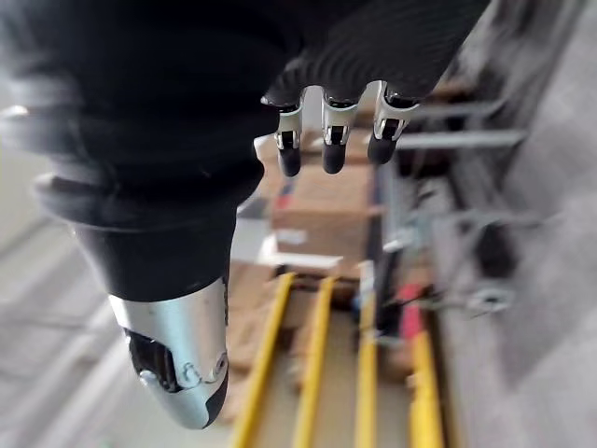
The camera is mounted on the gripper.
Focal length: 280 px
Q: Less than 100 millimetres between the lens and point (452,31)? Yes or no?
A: Yes
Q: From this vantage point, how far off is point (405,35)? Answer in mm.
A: 63 millimetres
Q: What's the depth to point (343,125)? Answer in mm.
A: 155 millimetres
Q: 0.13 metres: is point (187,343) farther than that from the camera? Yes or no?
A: No
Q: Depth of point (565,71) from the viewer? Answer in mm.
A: 860 millimetres
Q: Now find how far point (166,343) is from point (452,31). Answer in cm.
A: 10.3 centimetres
